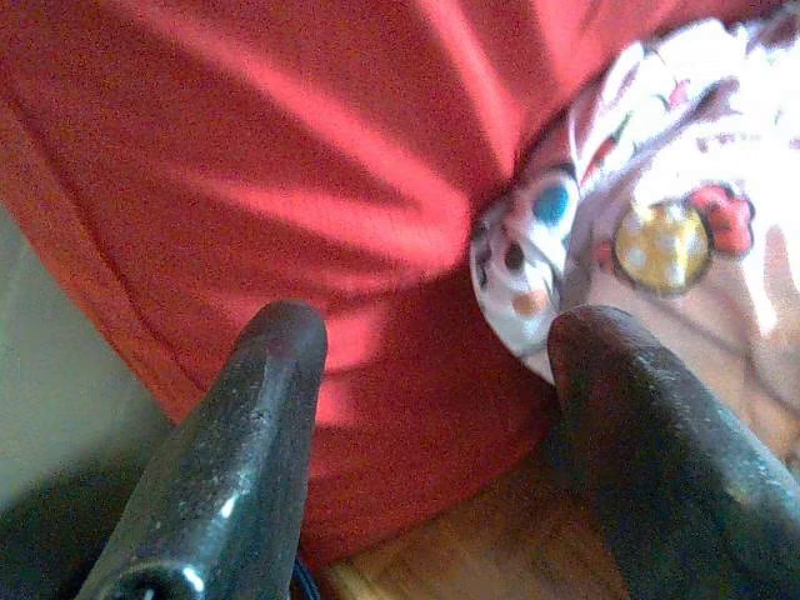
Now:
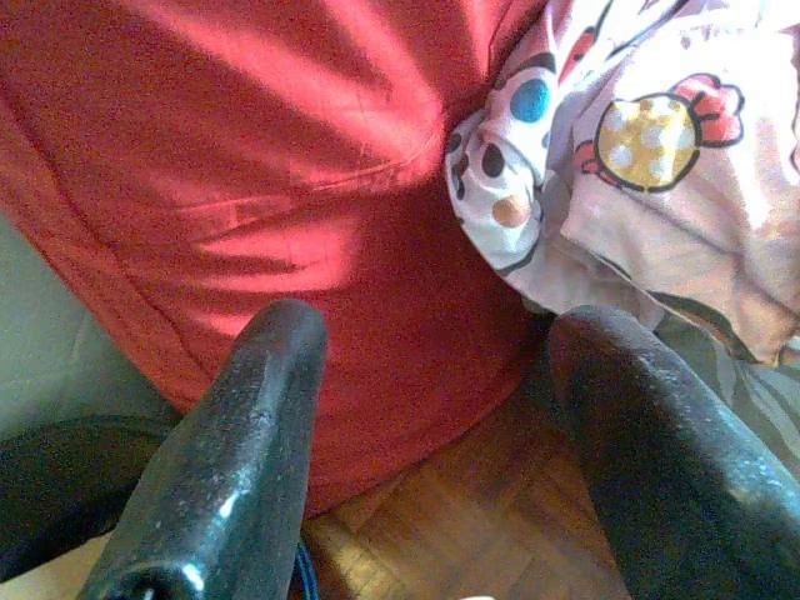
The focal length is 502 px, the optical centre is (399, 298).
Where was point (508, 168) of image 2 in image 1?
[528, 263]
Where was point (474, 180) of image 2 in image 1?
[496, 272]
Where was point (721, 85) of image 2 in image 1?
[734, 199]
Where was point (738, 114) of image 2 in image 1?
[749, 226]
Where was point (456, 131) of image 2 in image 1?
[482, 222]
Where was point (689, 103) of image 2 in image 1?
[703, 214]
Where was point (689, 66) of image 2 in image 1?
[706, 171]
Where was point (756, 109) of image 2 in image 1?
[768, 218]
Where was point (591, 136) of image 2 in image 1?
[610, 236]
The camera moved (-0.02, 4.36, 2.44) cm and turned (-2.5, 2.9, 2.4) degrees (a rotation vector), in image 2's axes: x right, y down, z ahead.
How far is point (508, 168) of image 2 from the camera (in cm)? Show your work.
Match in image 1: (528, 263)
Lens distortion: small
Without the rotation = (528, 263) rotated by (2.5, -2.9, -2.4) degrees = (500, 237)
Disparity in y = 237 - 168 = 69 px
Pixels from centre = 237 - 298 = -61 px
Depth = (focal length · move down - pixels from centre · move ahead) / disparity = (502 · 4.36 - (-61) · 2.44) / 69 = (2188.72 - (-148.84)) / 69 = 2337.56 / 69 = 33.9 cm
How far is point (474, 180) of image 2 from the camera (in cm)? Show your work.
Match in image 1: (496, 272)
Lens distortion: small
Without the rotation = (496, 272) rotated by (2.5, -2.9, -2.4) degrees = (469, 247)
Disparity in y = 247 - 180 = 67 px
Pixels from centre = 247 - 298 = -51 px
Depth = (focal length · move down - pixels from centre · move ahead) / disparity = (502 · 4.36 - (-51) · 2.44) / 67 = (2188.72 - (-124.44)) / 67 = 2313.16 / 67 = 34.5 cm
